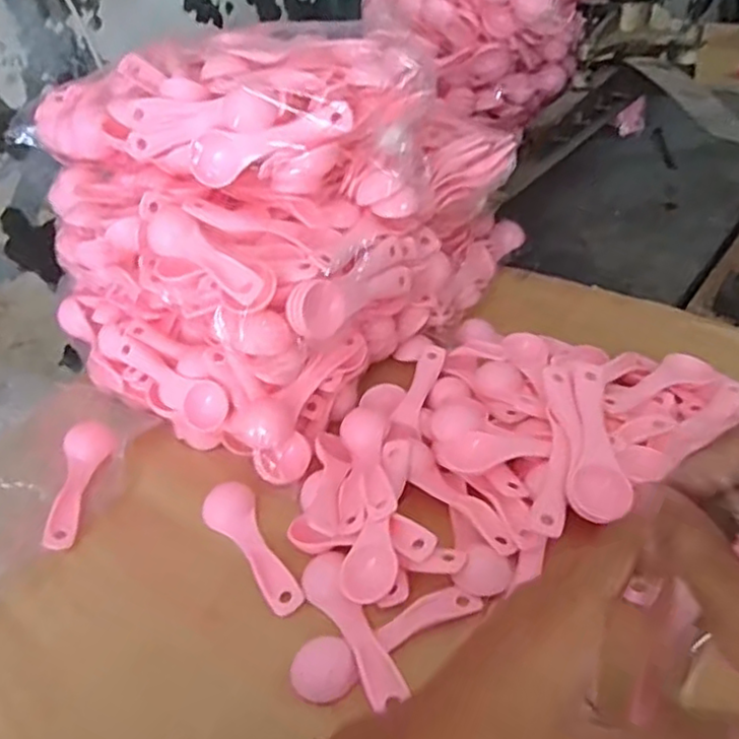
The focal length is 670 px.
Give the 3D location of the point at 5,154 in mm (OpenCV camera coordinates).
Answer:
(-526, -311, 976)

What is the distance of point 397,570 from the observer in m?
0.395

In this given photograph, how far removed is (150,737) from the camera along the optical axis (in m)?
0.358

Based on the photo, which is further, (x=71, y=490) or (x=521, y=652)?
(x=71, y=490)

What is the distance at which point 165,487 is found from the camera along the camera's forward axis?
501 millimetres

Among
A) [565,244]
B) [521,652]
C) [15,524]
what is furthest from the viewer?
[565,244]

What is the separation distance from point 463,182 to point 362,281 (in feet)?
0.569

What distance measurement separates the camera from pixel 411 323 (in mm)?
547

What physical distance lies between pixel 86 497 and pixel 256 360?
0.169 metres

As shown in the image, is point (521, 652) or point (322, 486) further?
point (322, 486)

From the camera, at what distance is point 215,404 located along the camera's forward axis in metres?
0.492

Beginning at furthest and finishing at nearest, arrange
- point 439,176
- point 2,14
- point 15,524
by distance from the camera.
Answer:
1. point 2,14
2. point 439,176
3. point 15,524

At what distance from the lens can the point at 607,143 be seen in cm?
92.7

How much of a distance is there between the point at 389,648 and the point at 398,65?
37.6cm

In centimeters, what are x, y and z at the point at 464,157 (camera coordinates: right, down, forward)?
(7.8, -17.3, 55.3)

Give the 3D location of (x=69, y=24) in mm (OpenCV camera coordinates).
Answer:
(-434, -499, 978)

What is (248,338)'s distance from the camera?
1.373ft

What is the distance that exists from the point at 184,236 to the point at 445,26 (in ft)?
1.306

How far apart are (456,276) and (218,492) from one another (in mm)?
289

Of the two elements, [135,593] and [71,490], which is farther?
[71,490]

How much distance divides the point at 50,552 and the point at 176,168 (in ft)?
0.906

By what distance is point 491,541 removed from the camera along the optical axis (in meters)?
0.409

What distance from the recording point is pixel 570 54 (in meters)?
0.798
